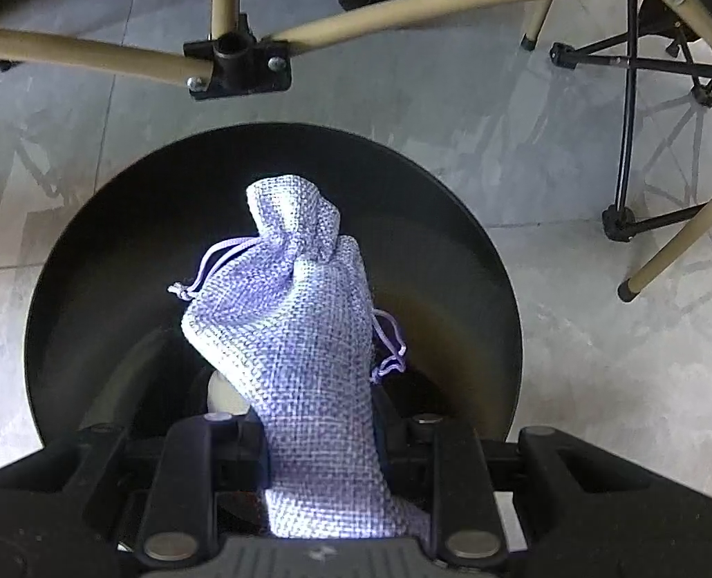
Say how far the surface at (334, 528) is from the surface at (63, 146).
(A) 35.6 in
(B) 24.5 in
(B)
Find the distance between the surface at (334, 528) and the camera.
(A) 7.2 in
(B) 4.0 in
(C) 23.6 in
(D) 13.0 in
(B)
How far away does the surface at (580, 518) sit from the point where this was shot?
(A) 2.5 in
(B) 1.2 in
(A)
What is the direct line distance between the surface at (641, 94) and the surface at (310, 413)?
(A) 33.3 in
(B) 47.3 in
(C) 23.4 in
(A)
Is the surface at (63, 146) less than 40 in from the camera?
(A) No
(B) Yes
(B)
